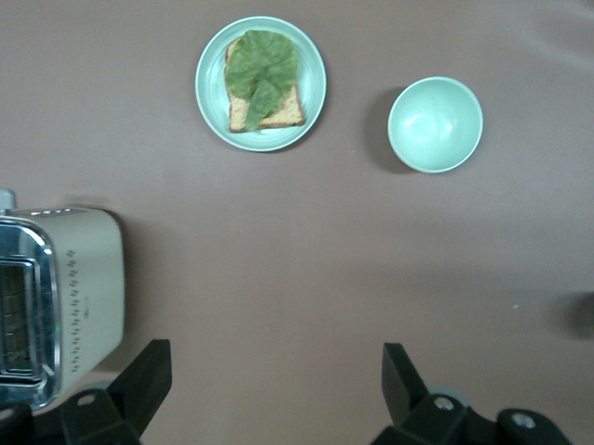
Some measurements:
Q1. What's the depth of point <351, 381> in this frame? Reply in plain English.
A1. Close to 62.5 centimeters.

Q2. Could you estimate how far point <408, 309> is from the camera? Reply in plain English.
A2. Maybe 60.6 centimeters.

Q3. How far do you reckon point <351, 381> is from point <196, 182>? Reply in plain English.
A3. Straight line: 43.2 centimeters.

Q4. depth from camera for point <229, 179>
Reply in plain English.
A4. The camera is 58.7 centimeters from point <229, 179>.

